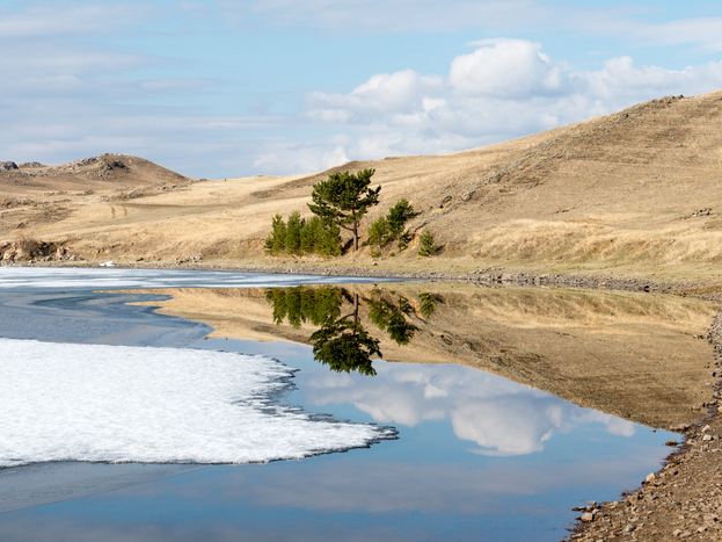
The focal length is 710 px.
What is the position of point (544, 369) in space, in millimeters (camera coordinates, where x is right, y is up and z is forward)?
(5152, -2774, 20216)

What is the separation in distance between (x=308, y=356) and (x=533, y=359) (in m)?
7.02

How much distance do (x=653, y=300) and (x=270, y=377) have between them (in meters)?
29.4

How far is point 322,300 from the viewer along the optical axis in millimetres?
42436

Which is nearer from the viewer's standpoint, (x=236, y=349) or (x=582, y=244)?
(x=236, y=349)

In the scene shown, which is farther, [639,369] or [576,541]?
[639,369]

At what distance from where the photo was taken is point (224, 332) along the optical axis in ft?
93.6

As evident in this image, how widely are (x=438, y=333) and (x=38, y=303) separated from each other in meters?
24.8

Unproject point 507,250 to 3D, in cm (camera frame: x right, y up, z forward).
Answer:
(1449, 207, 7126)

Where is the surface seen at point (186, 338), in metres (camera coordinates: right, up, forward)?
(-6.54, -2.51, 26.63)

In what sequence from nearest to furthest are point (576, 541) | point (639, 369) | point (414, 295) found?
point (576, 541)
point (639, 369)
point (414, 295)

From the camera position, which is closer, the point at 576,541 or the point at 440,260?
the point at 576,541

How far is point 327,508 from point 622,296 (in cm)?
3801

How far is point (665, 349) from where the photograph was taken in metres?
23.5

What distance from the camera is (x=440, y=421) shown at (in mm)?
14992

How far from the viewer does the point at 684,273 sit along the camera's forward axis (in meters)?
50.4

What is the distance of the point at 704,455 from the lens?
1186cm

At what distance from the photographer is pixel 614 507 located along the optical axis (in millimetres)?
9850

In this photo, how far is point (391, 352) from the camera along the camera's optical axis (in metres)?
23.6

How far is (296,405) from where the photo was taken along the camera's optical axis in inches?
638

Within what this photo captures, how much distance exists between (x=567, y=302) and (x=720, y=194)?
45395 mm

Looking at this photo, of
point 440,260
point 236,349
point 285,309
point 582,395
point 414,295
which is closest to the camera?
point 582,395

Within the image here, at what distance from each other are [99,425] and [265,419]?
10.9 ft
